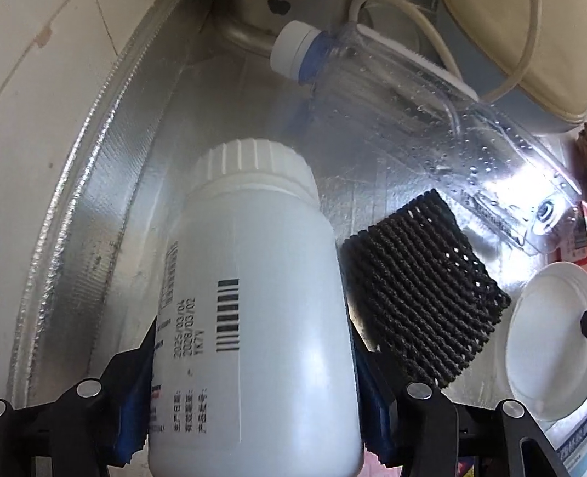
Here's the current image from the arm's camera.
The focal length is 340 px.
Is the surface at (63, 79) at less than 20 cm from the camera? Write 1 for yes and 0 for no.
1
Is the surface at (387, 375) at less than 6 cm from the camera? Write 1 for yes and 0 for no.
0
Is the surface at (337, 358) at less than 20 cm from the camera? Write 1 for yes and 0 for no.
1
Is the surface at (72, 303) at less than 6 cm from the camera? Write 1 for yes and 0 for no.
0
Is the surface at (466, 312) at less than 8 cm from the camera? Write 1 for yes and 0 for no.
0
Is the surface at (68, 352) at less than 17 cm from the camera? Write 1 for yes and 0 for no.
1
